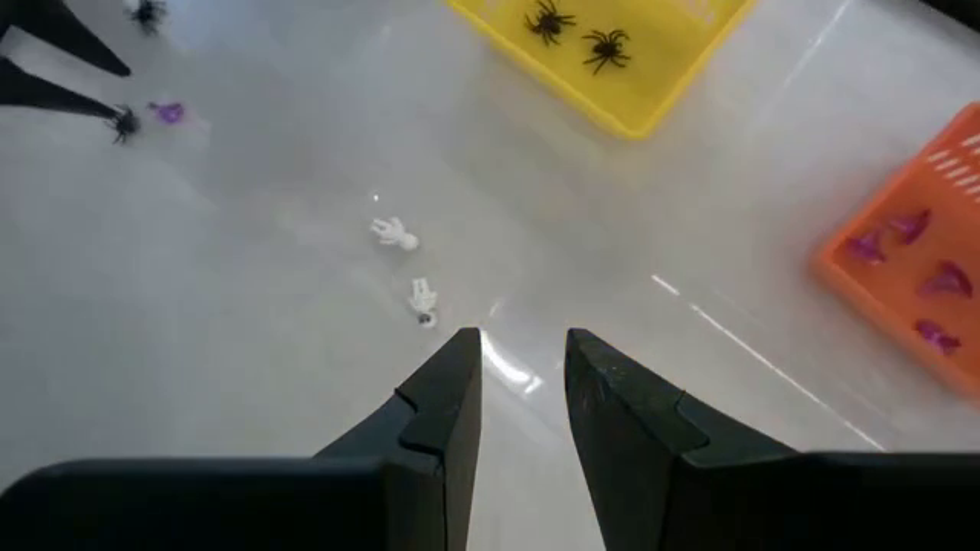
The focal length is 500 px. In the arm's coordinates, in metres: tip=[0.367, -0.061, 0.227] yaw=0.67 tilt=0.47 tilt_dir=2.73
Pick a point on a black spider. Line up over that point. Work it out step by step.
Black spider: at (607, 48)
Where the gripper would land: (581, 321)
Offset right in the picture: about 0.019 m
Offset up in the picture: about 0.182 m
Picture right, in the arm's axes = (cos(yaw), sin(yaw)) = (cos(0.67), sin(0.67)) = (0.784, 0.621)
Picture up, in the arm's axes = (-sin(yaw), cos(yaw)) = (-0.621, 0.784)
Move = offset right * picture right + offset up * picture up = 0.019 * (0.784, 0.621) + 0.182 * (-0.621, 0.784) = (-0.098, 0.154) m
New position = tip + move = (0.367, -0.061) + (-0.098, 0.154) = (0.269, 0.093) m
Distance to move = sqrt((-0.098)^2 + 0.154^2) = 0.183 m
Lined up to begin with (within 0.02 m)? 0.183 >= 0.02, so no
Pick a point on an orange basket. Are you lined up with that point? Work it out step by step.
Orange basket: at (899, 259)
Where the gripper would land: (581, 321)
Offset right in the picture: about 0.191 m
Offset up in the picture: about 0.039 m
Picture right, in the arm's axes = (cos(yaw), sin(yaw)) = (cos(0.67), sin(0.67)) = (0.784, 0.621)
Picture up, in the arm's axes = (-sin(yaw), cos(yaw)) = (-0.621, 0.784)
Move = offset right * picture right + offset up * picture up = 0.191 * (0.784, 0.621) + 0.039 * (-0.621, 0.784) = (0.126, 0.149) m
New position = tip + move = (0.367, -0.061) + (0.126, 0.149) = (0.493, 0.088) m
Distance to move = sqrt(0.126^2 + 0.149^2) = 0.195 m
Lined up (within 0.02 m)? 0.195 >= 0.02, so no
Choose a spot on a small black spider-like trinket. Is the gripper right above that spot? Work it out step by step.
Small black spider-like trinket: at (127, 123)
Where the gripper would land: (581, 321)
Offset right in the picture: about -0.358 m
Offset up in the picture: about 0.156 m
Picture right, in the arm's axes = (cos(yaw), sin(yaw)) = (cos(0.67), sin(0.67)) = (0.784, 0.621)
Picture up, in the arm's axes = (-sin(yaw), cos(yaw)) = (-0.621, 0.784)
Move = offset right * picture right + offset up * picture up = -0.358 * (0.784, 0.621) + 0.156 * (-0.621, 0.784) = (-0.378, -0.100) m
New position = tip + move = (0.367, -0.061) + (-0.378, -0.100) = (-0.011, -0.161) m
Distance to move = sqrt((-0.378)^2 + (-0.100)^2) = 0.391 m
Lined up (within 0.02 m)? 0.391 >= 0.02, so no
